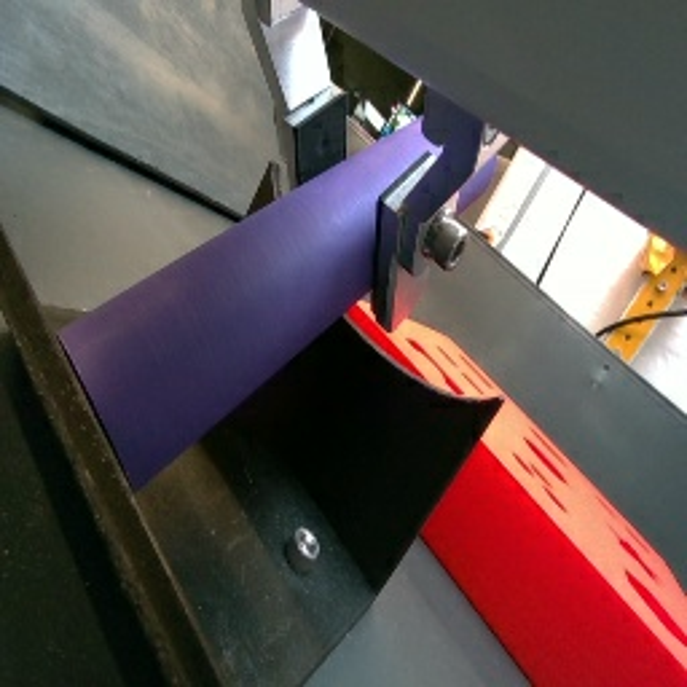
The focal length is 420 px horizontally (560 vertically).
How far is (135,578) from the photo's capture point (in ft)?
0.210

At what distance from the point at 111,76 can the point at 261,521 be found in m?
0.288

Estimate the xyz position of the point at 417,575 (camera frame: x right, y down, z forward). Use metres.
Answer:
(0.037, 0.078, 0.188)

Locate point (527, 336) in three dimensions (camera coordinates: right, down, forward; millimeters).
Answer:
(243, -6, 529)

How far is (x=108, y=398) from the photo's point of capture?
83 mm

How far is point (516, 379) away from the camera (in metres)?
0.524

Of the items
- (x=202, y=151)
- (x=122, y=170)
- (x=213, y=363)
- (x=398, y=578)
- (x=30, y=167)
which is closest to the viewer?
(x=213, y=363)

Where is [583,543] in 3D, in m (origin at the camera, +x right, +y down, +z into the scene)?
(0.115, 0.070, 0.193)

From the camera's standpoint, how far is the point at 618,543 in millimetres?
252

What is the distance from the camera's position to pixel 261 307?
4.00 inches

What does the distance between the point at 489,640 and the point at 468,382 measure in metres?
0.141

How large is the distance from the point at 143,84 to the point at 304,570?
317 mm

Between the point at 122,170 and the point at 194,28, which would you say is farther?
the point at 194,28

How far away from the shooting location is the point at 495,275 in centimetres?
55.7

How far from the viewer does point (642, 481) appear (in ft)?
1.505

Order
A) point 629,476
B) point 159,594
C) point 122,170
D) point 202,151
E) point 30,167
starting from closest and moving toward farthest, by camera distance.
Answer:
point 159,594 → point 30,167 → point 122,170 → point 202,151 → point 629,476

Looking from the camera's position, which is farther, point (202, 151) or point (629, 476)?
point (629, 476)

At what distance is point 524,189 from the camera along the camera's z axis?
2.055 ft

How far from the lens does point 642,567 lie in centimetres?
25.1

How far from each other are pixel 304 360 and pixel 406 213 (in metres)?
0.068

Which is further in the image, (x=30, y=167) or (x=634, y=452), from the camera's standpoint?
(x=634, y=452)

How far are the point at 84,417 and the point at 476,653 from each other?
0.170 meters

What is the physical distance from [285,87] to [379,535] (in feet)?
0.381
